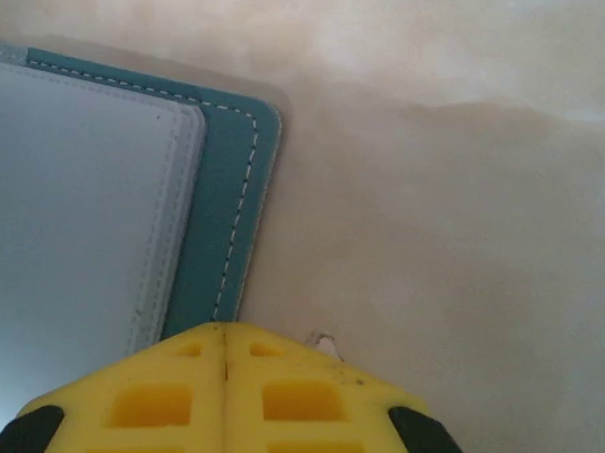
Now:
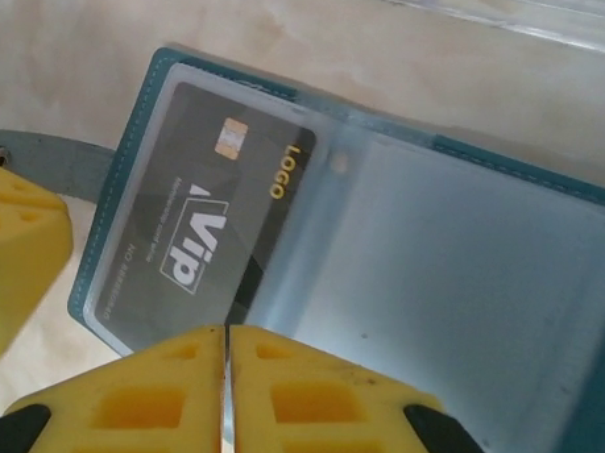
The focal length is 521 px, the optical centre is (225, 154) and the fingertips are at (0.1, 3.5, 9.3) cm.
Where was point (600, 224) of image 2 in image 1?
[155, 118]
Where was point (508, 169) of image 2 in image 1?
[91, 75]
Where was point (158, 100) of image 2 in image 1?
out of view
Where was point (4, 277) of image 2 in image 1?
out of view
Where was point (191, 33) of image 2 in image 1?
out of view
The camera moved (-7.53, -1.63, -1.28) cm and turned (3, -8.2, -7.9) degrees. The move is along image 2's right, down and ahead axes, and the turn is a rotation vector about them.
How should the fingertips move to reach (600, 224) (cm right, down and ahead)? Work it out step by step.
Same point in image 1: (155, 118)
Lens distortion: small
Corrected for the turn = (155, 118) rotated by (-3, 8.2, 7.9) degrees = (234, 141)
Parallax in x = 234 − 600 = -366 px
Pixels from centre = 234 − 225 = 9 px
Depth = (focal length × move right − pixels from centre × move ahead) ÷ parallax = (521 × (-7.53) − 9 × (-1.28)) ÷ (-366) = (-3923.13 − (-11.52)) ÷ (-366) = -3911.61 ÷ (-366) = 10.7 cm
Right of the camera = (x − centre x) × depth ÷ focal length = (600 − 225) × 10.7 ÷ 521 = 7.7 cm
Down from the camera = (y − centre y) × depth ÷ focal length = (224 − 154) × 10.7 ÷ 521 = 1.4 cm
From the fingertips = (right, down, depth) − fingertips = (7.7, 1.4, 10.7) − (0.1, 3.5, 9.3) = (7.6, -2.1, 1.4) cm
Between the fingers? no
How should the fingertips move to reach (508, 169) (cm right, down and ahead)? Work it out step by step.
Same point in image 1: (91, 75)
Lens distortion: small
Corrected for the turn = (91, 75) rotated by (-3, 8.2, 7.9) degrees = (178, 92)
Parallax in x = 178 − 508 = -330 px
Pixels from centre = 178 − 225 = -47 px
Depth = (focal length × move right − pixels from centre × move ahead) ÷ parallax = (521 × (-7.53) − (-47) × (-1.28)) ÷ (-330) = (-3923.13 − 60.16) ÷ (-330) = -3983.29 ÷ (-330) = 12.1 cm
Right of the camera = (x − centre x) × depth ÷ focal length = (508 − 225) × 12.1 ÷ 521 = 6.6 cm
Down from the camera = (y − centre y) × depth ÷ focal length = (169 − 154) × 12.1 ÷ 521 = 0.3 cm
From the fingertips = (right, down, depth) − fingertips = (6.6, 0.3, 12.1) − (0.1, 3.5, 9.3) = (6.5, -3.2, 2.8) cm
Between the fingers? no
